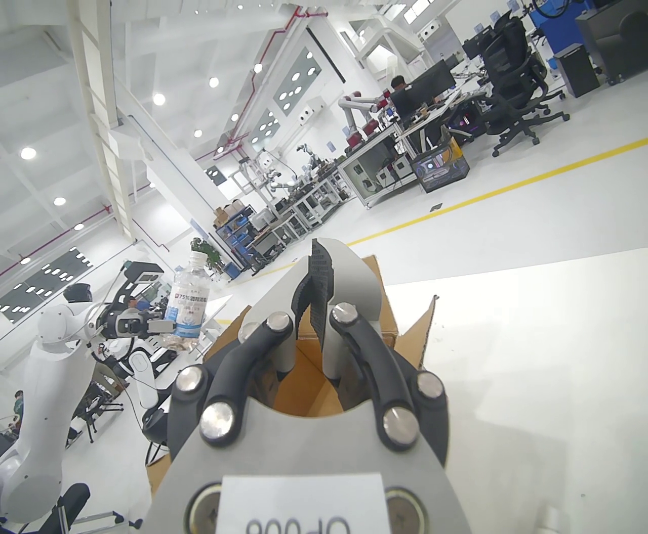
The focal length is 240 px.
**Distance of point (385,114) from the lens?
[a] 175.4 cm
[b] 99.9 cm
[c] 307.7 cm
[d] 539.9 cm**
[c] 307.7 cm

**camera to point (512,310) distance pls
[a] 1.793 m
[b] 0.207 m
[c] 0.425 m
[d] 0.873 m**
[c] 0.425 m

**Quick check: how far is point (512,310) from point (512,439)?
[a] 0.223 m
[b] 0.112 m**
[a] 0.223 m

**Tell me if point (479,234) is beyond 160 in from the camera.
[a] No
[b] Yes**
[a] No

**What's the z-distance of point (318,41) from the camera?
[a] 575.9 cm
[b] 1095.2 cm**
[a] 575.9 cm

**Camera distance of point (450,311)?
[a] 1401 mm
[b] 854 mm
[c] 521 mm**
[c] 521 mm

